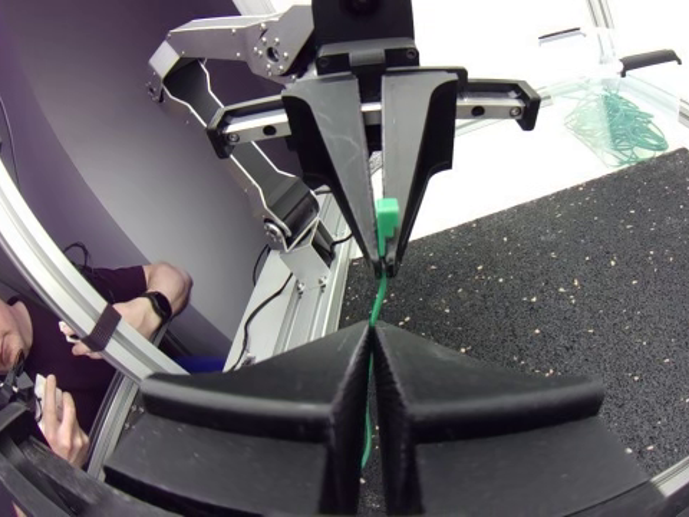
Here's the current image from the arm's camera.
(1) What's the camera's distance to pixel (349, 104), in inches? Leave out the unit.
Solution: 4.4
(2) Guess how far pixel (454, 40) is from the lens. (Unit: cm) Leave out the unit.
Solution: 57.7
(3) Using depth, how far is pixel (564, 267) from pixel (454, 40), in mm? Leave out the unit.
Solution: 570
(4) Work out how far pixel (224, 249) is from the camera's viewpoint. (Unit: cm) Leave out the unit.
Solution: 167.3
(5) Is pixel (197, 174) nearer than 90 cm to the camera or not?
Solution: nope
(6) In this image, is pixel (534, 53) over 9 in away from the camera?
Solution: yep
